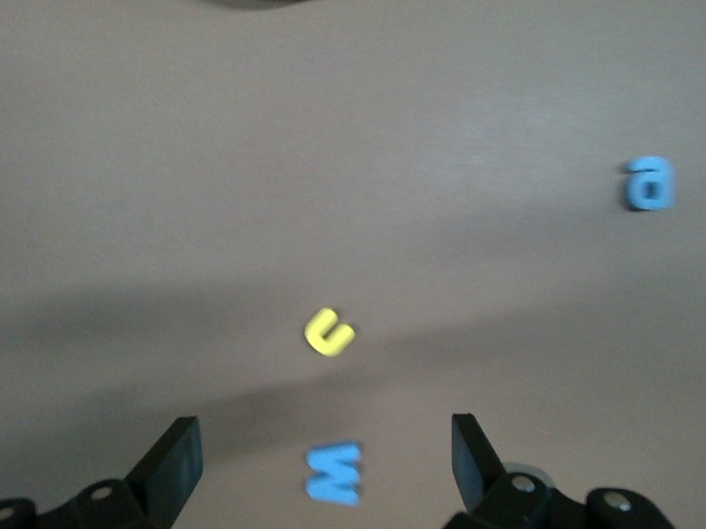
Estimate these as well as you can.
1. What's the range from the camera to the surface at (451, 95), in cm? A rough figure will do.
26 centimetres
2. So how far is the surface at (271, 191) from the surface at (611, 262), in cm? A rough figure will do.
22 centimetres
3. So how far is the surface at (203, 416) from the surface at (493, 55), in cm? A rough figure will do.
29 centimetres
4. What depth does the camera see the surface at (18, 433) at, in cm? A rough figure will do.
26 centimetres
5. Find the real distance, not the image one, between the surface at (451, 95) and the surface at (227, 456). (Unit: cm) A rough figure will do.
27 centimetres
6. Depth reading at the surface at (611, 262), in cm? A rough figure will do.
28 centimetres
7. For this image, is the surface at (227, 456) less than 14 centimetres away from the camera? Answer yes or no.
no
